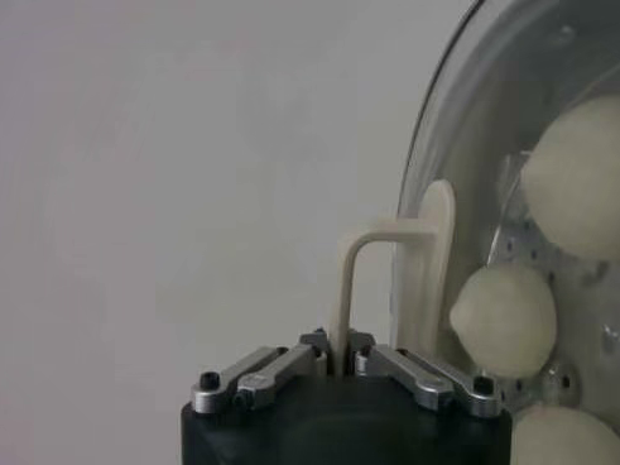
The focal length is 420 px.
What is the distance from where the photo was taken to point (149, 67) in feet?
1.484

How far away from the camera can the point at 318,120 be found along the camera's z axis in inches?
18.70

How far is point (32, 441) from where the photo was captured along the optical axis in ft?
1.652

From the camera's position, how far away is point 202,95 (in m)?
0.460

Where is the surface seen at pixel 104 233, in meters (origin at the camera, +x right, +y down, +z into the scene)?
(-0.228, 0.001, 0.465)

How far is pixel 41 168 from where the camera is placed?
46.4 cm

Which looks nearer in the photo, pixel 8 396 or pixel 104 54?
pixel 104 54

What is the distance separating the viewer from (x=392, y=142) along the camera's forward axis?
1.593 feet

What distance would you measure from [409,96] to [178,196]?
28.9 cm

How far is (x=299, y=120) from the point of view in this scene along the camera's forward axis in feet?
1.551

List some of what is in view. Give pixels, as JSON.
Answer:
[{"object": "buns", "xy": [610, 178]}, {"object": "glass lid", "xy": [469, 152]}]

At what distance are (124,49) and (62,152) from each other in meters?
0.130

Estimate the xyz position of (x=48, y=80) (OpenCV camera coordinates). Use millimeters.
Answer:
(-284, -165, 455)

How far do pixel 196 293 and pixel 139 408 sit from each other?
162mm

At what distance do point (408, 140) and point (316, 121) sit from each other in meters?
0.111

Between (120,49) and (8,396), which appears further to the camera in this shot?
(8,396)

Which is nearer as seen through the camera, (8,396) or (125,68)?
(125,68)

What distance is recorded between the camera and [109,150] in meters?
0.457
